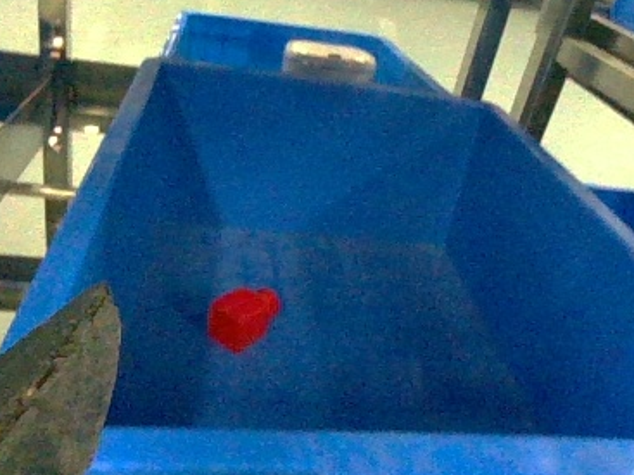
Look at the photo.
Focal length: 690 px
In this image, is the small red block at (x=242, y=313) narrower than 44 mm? no
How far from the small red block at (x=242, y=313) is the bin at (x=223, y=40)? 606 mm
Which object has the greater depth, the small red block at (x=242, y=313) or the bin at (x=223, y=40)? the bin
